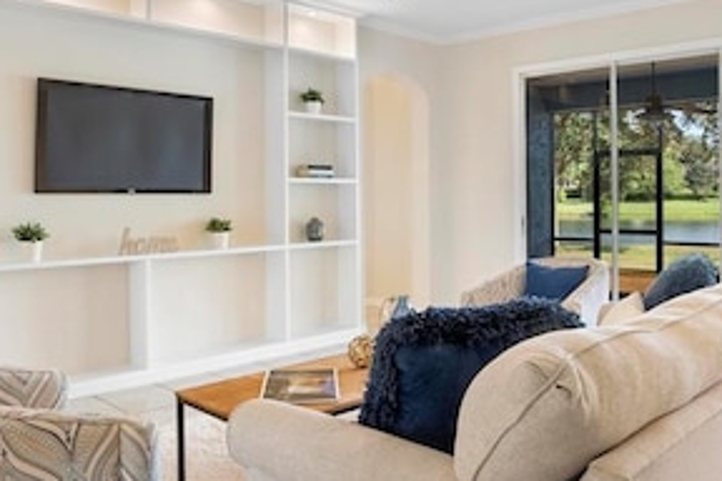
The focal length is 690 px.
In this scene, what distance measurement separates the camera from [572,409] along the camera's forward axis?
1.16 metres

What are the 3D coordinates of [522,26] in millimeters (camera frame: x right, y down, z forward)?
(1443, -1930, 5992)

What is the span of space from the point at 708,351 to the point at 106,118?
3.83 meters

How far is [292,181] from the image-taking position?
17.3ft

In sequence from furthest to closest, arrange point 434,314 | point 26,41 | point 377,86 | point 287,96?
point 377,86 > point 287,96 > point 26,41 > point 434,314

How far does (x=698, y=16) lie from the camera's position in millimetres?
5025

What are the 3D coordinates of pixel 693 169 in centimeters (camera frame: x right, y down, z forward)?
(252, -56, 519)

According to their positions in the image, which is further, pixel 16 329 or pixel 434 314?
pixel 16 329

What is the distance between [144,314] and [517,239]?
331 cm

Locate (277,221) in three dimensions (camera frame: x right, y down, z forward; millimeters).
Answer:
(-635, -163, 5203)

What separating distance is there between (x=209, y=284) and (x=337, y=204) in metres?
1.32

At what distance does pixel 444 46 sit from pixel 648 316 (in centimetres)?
542

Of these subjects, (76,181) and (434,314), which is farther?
(76,181)

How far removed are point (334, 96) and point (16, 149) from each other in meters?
2.59

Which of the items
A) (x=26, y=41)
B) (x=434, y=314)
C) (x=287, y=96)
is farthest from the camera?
(x=287, y=96)

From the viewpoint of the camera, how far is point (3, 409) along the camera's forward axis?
68.3 inches

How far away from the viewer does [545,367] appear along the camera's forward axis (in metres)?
1.19

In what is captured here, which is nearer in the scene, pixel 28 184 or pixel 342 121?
pixel 28 184

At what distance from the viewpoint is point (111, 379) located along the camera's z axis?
4.33 metres

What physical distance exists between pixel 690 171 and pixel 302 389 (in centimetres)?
386

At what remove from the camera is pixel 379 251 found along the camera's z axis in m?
7.48

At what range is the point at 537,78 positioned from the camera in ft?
20.0

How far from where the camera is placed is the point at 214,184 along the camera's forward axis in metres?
5.02
